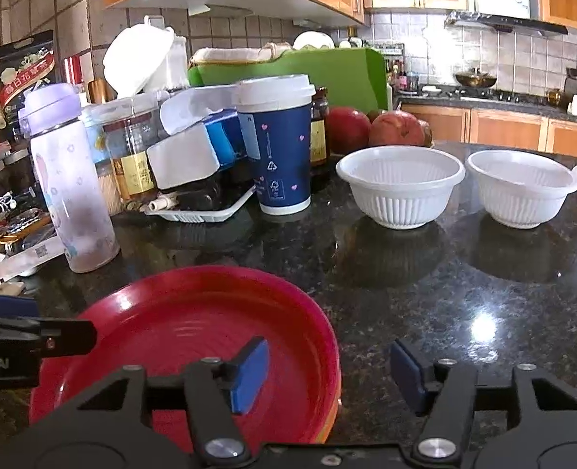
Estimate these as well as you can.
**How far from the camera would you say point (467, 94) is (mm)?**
approx. 2332 mm

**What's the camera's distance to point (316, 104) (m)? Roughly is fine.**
approx. 0.42 m

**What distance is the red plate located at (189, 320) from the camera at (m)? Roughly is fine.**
approx. 0.25 m

